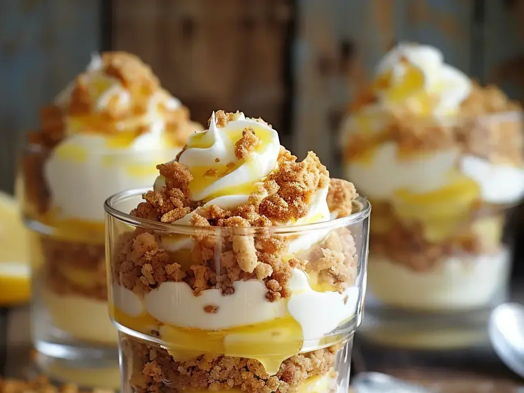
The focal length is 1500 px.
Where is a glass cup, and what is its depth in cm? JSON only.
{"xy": [233, 359], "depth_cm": 45.0}
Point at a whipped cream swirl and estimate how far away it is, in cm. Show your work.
Position in the image: (225, 160)
Endpoints: (189, 185), (277, 137)
Span in the image = sqrt((277 - 189)^2 + (185 - 137)^2) = 100 px
True span: about 3.1 cm
Distance = focal length * true span / span in the image = 1500 * 3.1 / 100 = 46.5 cm
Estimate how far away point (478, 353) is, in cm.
67.7
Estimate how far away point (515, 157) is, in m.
0.662
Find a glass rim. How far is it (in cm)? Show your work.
Position in the image: (216, 228)
Endpoints: (106, 215), (361, 221)
Span in the image = sqrt((361 - 106)^2 + (221 - 215)^2) = 255 px
True span: about 7.7 cm
Distance = focal length * true span / span in the image = 1500 * 7.7 / 255 = 45.3 cm
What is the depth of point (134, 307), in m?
0.463
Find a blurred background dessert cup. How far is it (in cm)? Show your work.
Position in the image: (77, 190)
Endpoints: (49, 368), (121, 54)
Span in the image = sqrt((121 - 49)^2 + (368 - 54)^2) = 322 px
True span: about 13.1 cm
Distance = focal length * true span / span in the image = 1500 * 13.1 / 322 = 61.0 cm
